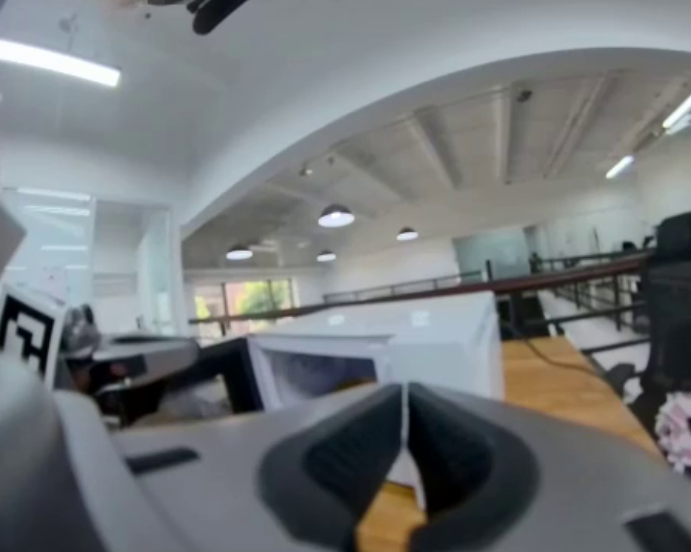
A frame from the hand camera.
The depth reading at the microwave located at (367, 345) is 287 mm.
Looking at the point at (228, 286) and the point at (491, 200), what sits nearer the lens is the point at (491, 200).
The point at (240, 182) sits 2005 mm from the camera.
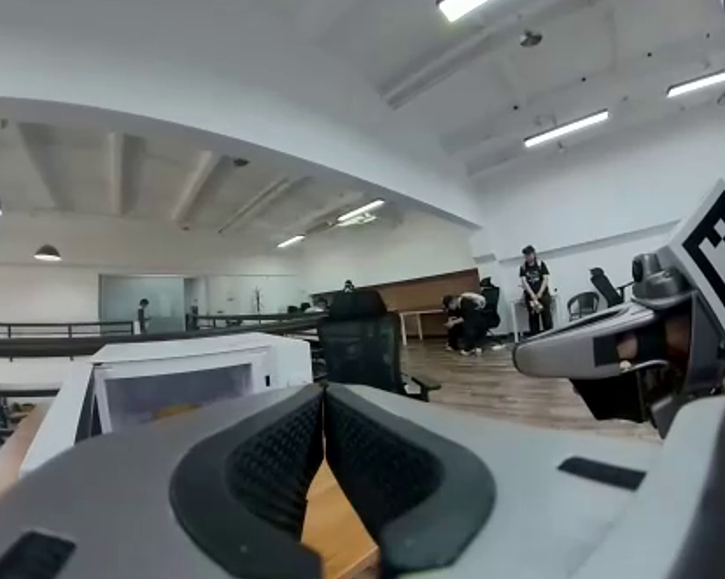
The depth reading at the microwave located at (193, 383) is 491 mm.
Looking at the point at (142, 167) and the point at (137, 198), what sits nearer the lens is the point at (142, 167).
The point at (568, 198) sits 3789 mm from the camera.
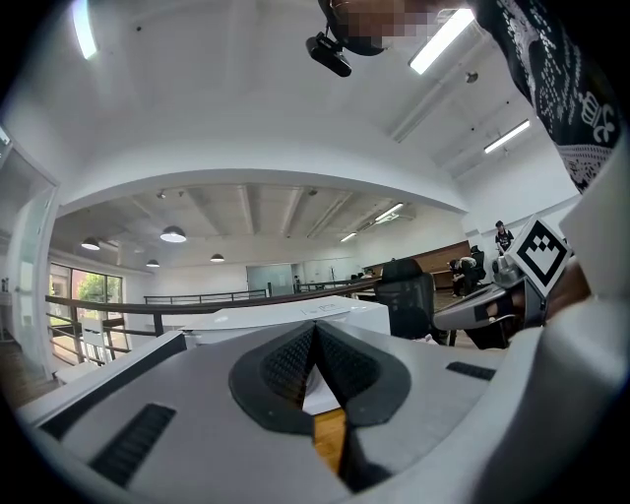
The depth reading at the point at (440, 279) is 3684 mm.
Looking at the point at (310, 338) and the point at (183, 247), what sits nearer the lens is the point at (310, 338).
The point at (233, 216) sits 4072 mm from the camera.
